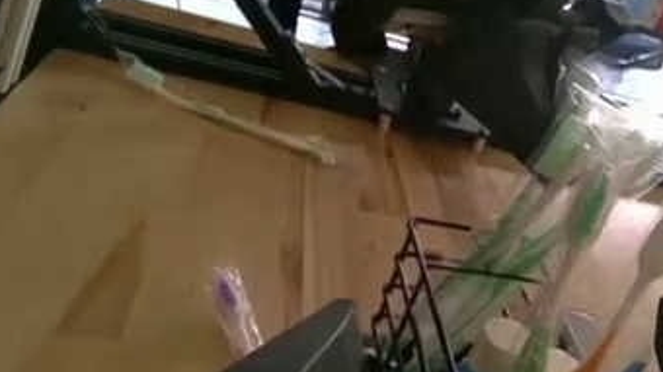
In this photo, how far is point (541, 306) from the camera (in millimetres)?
231

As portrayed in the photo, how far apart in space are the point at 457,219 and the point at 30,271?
31.2 centimetres

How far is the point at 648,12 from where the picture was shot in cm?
218.7

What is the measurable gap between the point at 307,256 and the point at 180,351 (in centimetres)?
12.0

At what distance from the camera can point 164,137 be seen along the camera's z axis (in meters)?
0.534

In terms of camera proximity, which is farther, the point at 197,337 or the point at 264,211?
the point at 264,211

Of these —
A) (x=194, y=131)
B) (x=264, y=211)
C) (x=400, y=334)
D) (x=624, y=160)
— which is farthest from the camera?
(x=194, y=131)

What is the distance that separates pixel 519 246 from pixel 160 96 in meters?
0.399

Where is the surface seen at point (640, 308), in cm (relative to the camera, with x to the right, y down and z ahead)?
(11.6, 4.6, 21.9)

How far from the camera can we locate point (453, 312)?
298 mm

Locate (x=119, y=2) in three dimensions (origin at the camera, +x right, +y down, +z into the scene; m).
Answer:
(-0.219, -0.195, 0.740)

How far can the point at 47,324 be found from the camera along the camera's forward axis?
13.71 inches

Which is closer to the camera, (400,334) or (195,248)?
(400,334)

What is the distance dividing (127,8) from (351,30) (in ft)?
1.748

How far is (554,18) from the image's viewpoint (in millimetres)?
280

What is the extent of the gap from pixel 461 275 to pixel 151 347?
167 millimetres

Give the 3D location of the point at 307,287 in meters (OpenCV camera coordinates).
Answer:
(-0.014, 0.065, 0.416)

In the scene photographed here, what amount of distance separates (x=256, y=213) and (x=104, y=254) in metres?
0.108

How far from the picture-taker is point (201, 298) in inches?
15.25

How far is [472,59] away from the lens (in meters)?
0.282

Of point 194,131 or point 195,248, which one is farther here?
point 194,131

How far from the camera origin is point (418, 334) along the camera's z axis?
11.46 inches

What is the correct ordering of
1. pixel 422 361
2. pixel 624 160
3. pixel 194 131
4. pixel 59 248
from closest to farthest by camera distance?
pixel 624 160
pixel 422 361
pixel 59 248
pixel 194 131
